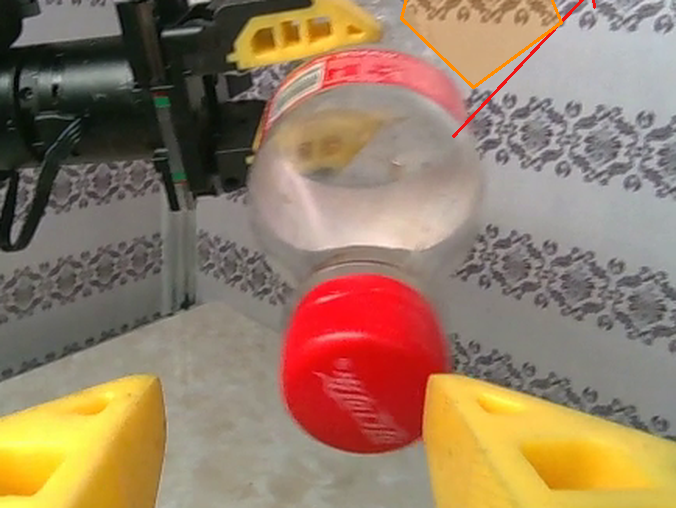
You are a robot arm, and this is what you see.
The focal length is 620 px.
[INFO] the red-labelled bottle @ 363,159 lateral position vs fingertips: right: 1.7cm
